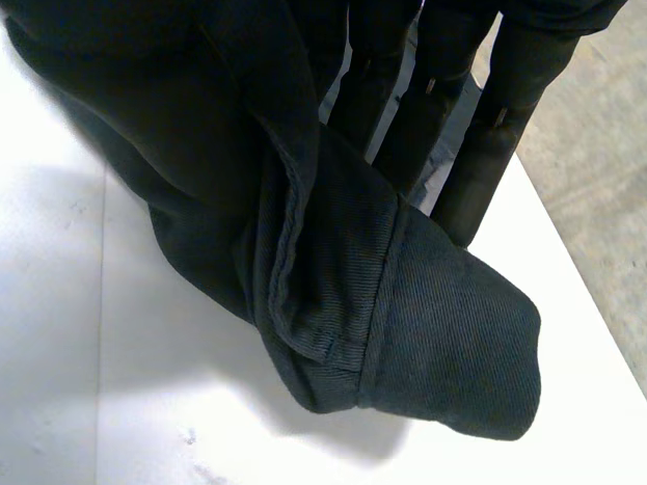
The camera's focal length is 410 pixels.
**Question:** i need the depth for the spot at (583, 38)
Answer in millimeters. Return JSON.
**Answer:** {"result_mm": 545}

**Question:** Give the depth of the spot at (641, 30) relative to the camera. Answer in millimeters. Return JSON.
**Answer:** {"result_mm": 498}

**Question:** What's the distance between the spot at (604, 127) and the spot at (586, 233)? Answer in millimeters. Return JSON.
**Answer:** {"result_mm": 137}

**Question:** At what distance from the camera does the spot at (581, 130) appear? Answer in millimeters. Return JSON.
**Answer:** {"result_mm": 533}

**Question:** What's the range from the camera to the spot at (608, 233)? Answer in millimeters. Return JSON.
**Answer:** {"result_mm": 495}

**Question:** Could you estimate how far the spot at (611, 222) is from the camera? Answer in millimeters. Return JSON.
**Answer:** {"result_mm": 495}

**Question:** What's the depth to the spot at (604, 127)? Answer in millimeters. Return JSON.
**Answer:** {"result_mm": 513}

